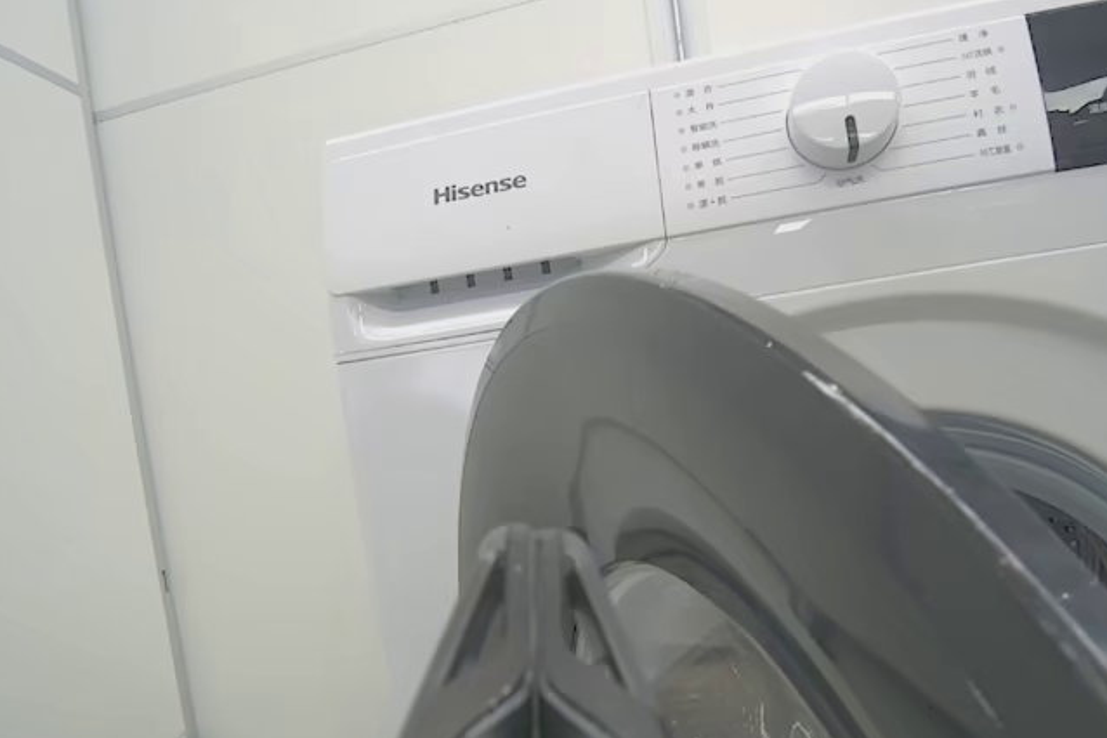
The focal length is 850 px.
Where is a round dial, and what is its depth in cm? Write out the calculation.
Location: (845, 105)
Edge pixels: (790, 102), (897, 118)
Size in pixels = sqrt((897 - 790)**2 + (118 - 102)**2) = 108 px
Physical size ~ 4.9 cm
Depth = focal length * physical size / size in pixels = 850 * 4.9 / 108 = 38.6 cm
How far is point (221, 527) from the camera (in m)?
1.227
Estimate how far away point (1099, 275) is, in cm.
37.4
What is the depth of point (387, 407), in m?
0.469
